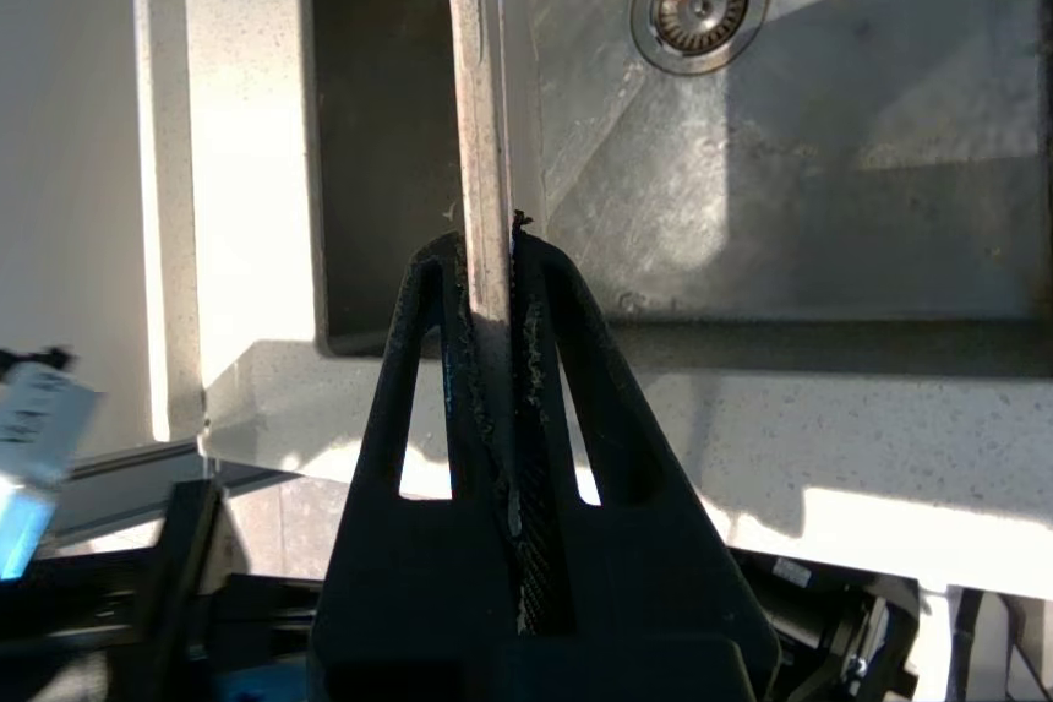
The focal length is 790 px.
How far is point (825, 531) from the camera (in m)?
0.41
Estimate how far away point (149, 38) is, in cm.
73.7
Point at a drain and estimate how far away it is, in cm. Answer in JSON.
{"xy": [698, 6], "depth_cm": 65.8}
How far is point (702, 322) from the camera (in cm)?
64.5
